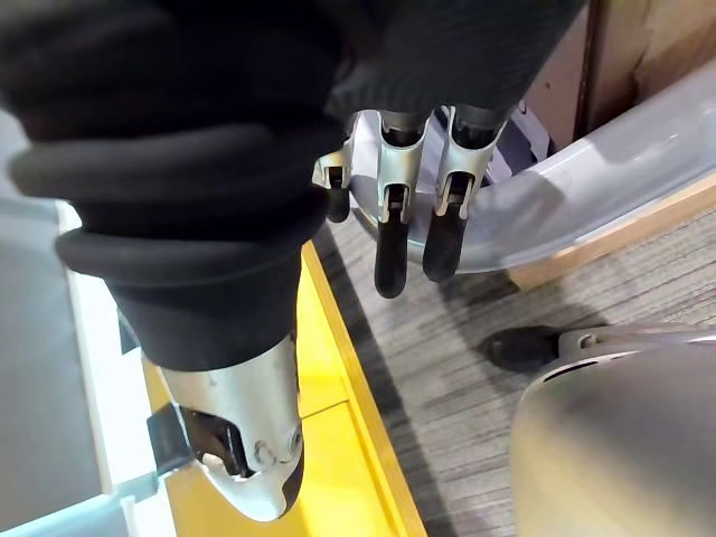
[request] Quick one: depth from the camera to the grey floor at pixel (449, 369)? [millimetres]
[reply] 618
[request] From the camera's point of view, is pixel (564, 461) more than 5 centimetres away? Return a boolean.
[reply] True
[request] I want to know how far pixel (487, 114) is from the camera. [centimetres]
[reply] 9.2
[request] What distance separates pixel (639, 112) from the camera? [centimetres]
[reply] 11.0
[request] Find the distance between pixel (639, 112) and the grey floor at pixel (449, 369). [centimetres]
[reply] 56.0
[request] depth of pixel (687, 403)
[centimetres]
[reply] 10.4
